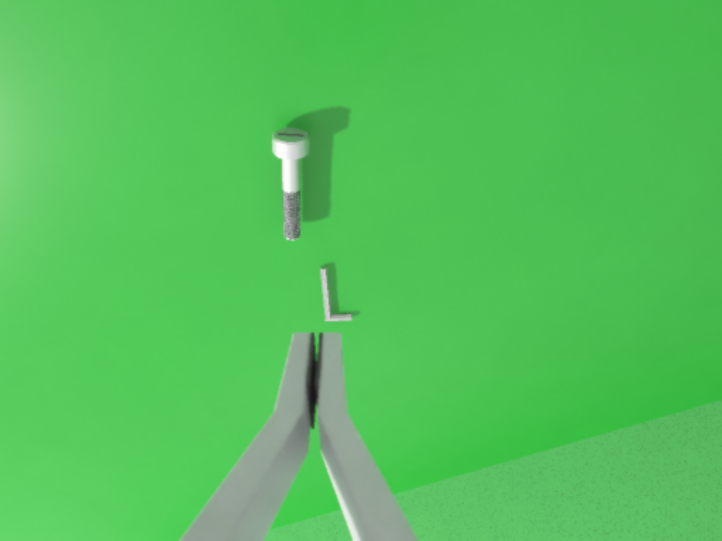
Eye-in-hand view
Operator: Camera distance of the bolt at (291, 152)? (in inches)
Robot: 8.1 inches
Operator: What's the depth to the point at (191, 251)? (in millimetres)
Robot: 256 millimetres
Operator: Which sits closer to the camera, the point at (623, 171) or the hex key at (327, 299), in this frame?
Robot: The point at (623, 171)
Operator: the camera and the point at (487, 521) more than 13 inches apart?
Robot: Yes
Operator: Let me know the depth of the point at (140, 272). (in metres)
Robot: 0.264 metres
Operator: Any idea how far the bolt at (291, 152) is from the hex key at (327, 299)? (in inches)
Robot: 3.6 inches
